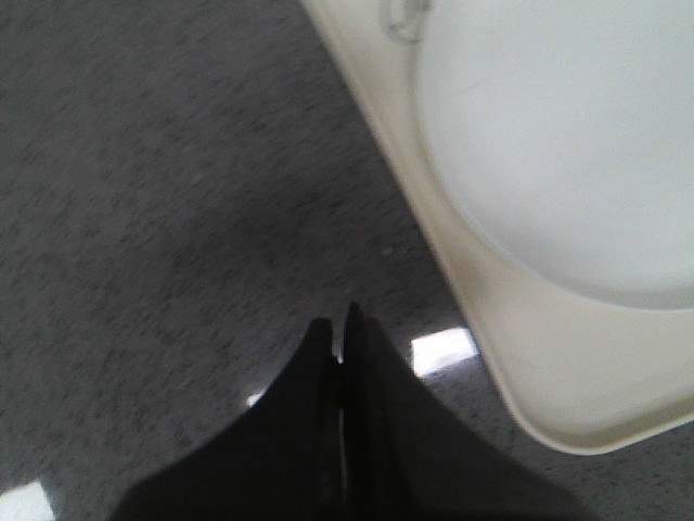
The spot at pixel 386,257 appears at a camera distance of 24 cm.
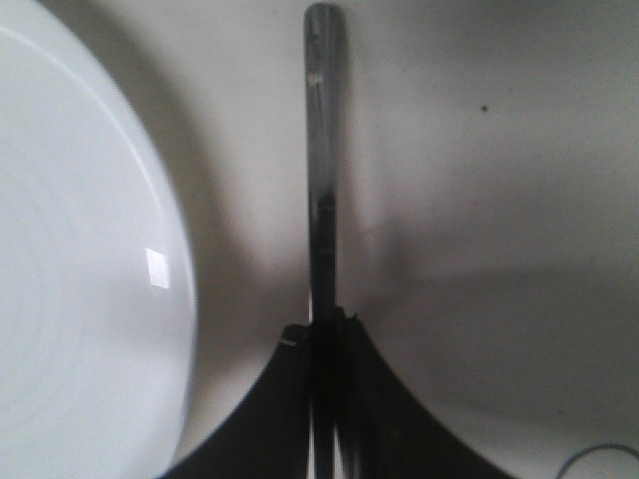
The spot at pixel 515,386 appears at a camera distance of 13 cm.
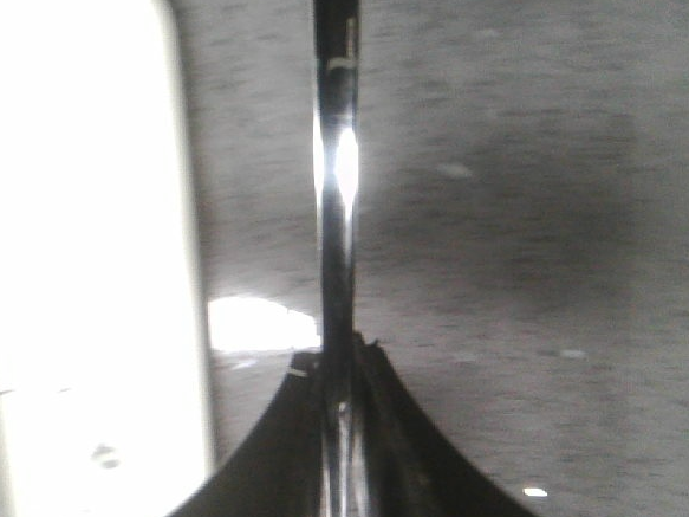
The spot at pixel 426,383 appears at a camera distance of 22 cm.
